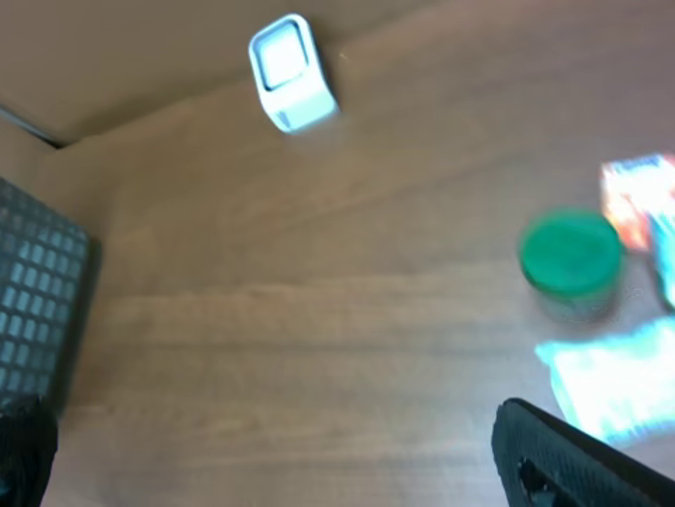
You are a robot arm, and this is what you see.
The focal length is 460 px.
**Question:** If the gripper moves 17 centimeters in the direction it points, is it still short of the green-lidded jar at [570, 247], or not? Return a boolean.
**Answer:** True

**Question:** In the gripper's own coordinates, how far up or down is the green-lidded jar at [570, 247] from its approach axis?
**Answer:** Down: 6.2 centimeters

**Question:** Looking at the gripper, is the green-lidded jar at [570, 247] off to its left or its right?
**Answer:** right

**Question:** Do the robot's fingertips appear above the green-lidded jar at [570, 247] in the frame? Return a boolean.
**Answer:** False

